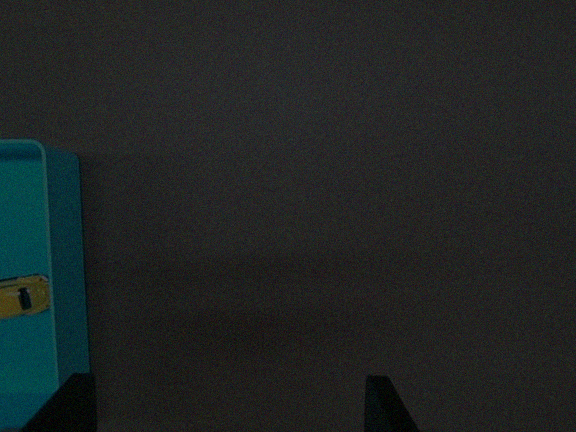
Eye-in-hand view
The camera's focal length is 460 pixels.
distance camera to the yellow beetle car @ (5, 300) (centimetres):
50.5
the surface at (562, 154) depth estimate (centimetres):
54.3
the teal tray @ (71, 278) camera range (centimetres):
48.3
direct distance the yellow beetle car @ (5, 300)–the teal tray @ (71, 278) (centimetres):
9.7
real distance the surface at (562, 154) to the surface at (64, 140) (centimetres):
58.0
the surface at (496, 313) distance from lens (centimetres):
56.4
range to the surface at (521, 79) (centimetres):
53.0
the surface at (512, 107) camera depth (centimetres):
53.4
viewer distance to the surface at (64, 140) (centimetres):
51.8
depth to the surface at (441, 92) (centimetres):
52.8
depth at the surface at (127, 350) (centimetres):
55.2
